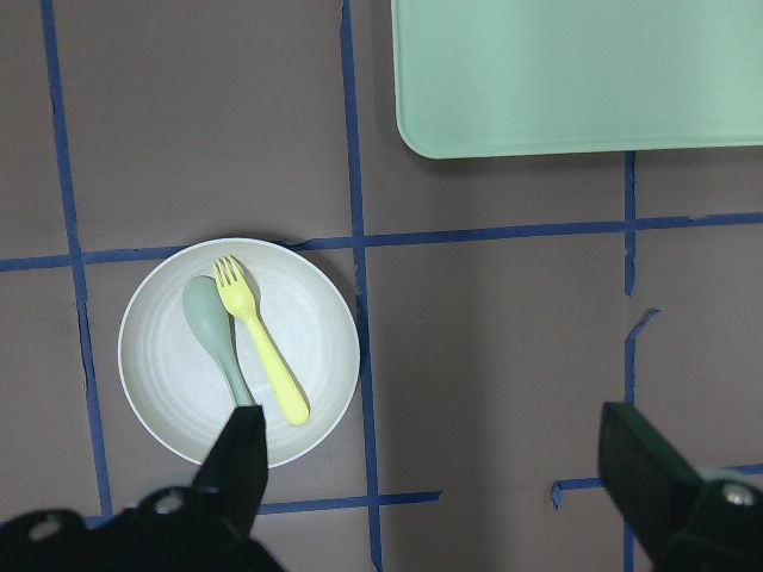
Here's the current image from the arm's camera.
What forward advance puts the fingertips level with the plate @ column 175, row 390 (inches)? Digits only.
12.0
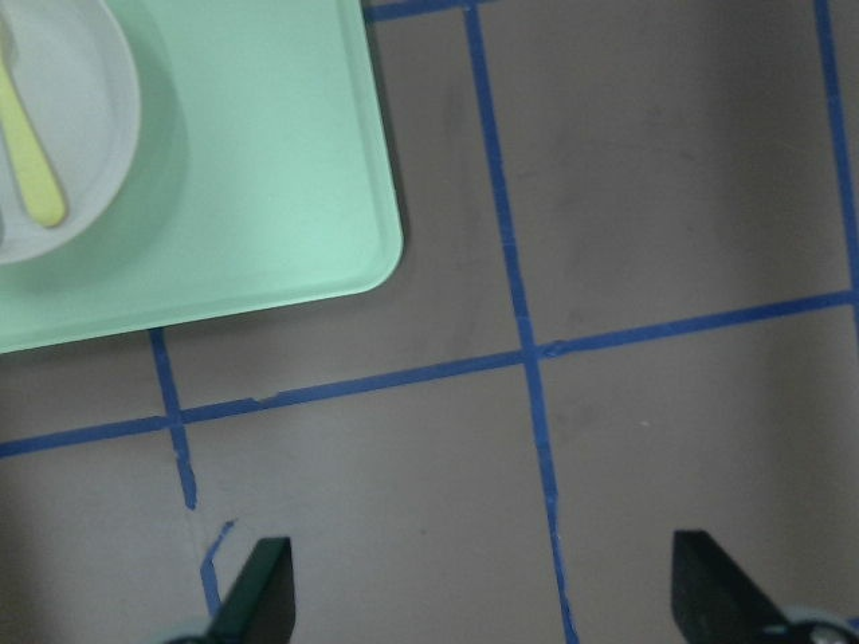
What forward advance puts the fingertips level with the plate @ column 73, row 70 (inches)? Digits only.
9.9
